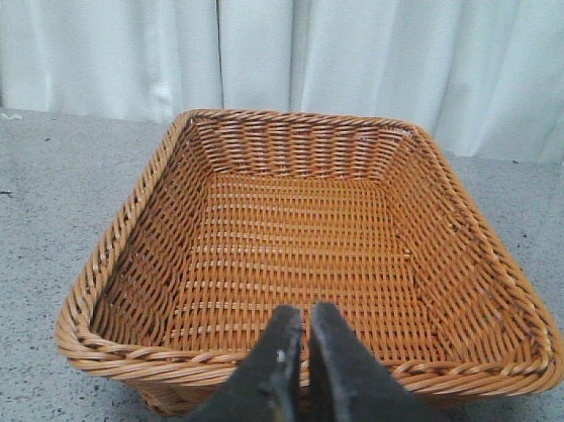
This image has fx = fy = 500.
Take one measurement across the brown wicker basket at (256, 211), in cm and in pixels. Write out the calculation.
Real size: about 24.0 cm
Edge pixels: (86, 265), (505, 252)
Apparent size = sqrt((505 - 86)^2 + (265 - 252)^2) = 419 px
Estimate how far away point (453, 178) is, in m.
0.396
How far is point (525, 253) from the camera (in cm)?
43.9
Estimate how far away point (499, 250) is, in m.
0.308
